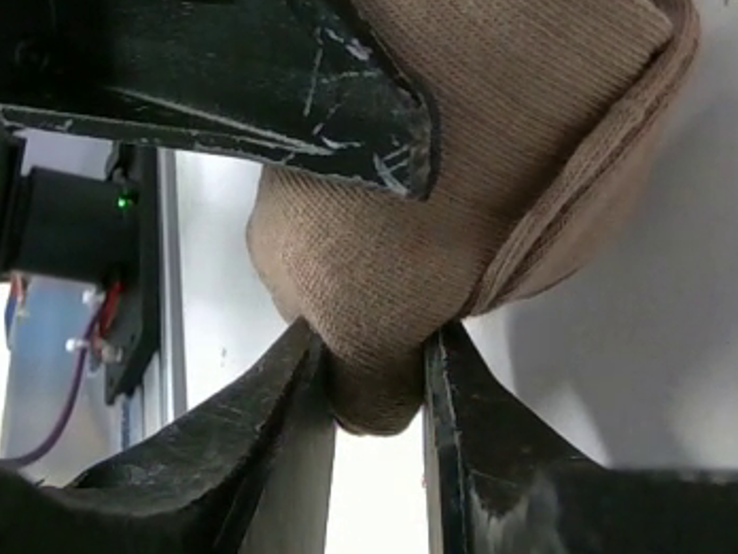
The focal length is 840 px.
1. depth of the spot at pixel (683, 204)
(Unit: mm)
Close to 141 millimetres.
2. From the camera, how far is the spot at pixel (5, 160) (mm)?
Approximately 459 millimetres.
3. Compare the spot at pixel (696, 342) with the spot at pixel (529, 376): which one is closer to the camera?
The spot at pixel (696, 342) sits closer.
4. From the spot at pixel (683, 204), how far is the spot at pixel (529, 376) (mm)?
~50 millimetres
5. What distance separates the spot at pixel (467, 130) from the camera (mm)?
113 millimetres.
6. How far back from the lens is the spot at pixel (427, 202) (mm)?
Depth: 117 millimetres.
